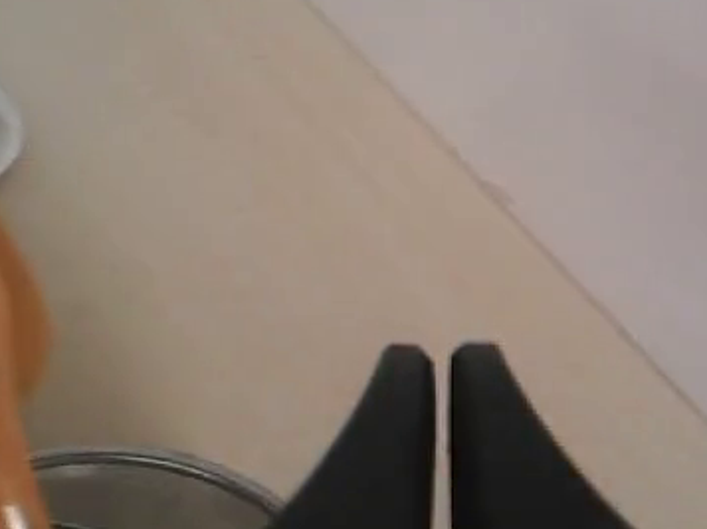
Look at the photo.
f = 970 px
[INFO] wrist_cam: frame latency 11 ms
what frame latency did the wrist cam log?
The wrist cam logged a frame latency of 11 ms.
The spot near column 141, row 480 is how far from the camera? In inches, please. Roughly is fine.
15 inches
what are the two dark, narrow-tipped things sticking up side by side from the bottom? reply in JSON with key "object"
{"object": "gripper fingers"}
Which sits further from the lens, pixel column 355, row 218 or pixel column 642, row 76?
pixel column 355, row 218
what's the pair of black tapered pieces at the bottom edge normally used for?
They're used for grasping and holding objects.
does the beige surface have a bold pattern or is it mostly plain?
It's mostly plain, with only faint streaks and small marks.
